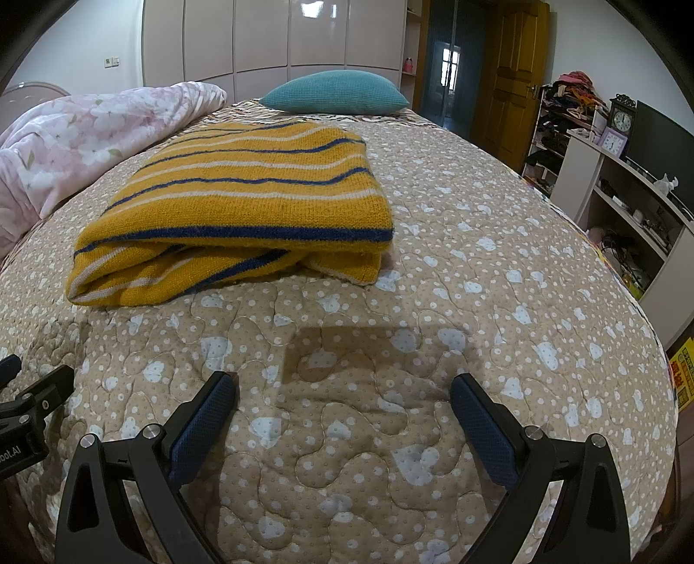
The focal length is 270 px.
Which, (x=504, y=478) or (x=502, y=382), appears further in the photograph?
(x=502, y=382)

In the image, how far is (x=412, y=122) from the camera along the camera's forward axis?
59.1 cm

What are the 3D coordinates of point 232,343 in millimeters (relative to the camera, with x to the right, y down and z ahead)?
(-51, 21, 114)

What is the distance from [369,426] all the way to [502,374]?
66 millimetres

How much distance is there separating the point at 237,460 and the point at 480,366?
11.0 centimetres

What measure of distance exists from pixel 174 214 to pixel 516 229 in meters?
0.249

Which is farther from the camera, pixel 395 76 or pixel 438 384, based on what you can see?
pixel 395 76

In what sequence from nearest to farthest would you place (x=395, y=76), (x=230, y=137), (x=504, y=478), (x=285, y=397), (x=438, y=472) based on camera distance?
(x=504, y=478), (x=438, y=472), (x=285, y=397), (x=230, y=137), (x=395, y=76)

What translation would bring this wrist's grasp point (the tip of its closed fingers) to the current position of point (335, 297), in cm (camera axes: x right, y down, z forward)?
(-0.5, -3.7, 0.6)

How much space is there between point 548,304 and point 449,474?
0.123m

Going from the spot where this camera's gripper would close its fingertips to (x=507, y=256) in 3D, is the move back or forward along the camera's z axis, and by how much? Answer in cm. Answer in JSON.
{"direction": "forward", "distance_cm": 3.2}

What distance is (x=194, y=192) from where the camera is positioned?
106 mm

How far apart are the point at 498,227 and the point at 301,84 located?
0.709 m

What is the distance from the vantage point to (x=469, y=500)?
69mm

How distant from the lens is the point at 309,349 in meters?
0.115

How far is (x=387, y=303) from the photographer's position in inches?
5.23

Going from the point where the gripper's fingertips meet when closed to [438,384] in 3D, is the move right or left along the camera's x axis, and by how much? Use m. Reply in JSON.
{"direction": "right", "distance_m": 0.039}

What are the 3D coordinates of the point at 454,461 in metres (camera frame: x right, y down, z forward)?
(0.042, 0.062, 0.081)

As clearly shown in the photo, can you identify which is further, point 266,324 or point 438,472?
point 266,324

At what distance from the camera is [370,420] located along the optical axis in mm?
94

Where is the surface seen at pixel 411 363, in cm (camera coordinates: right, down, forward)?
(3.0, 2.8, 11.0)

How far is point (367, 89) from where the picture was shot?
1.834 ft

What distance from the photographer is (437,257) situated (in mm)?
159

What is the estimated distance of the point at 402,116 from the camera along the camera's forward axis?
0.655 metres

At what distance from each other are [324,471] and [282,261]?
3.81 inches

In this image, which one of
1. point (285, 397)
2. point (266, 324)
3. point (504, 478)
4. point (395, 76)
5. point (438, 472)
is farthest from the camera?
point (395, 76)

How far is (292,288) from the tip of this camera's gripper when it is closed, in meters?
0.051
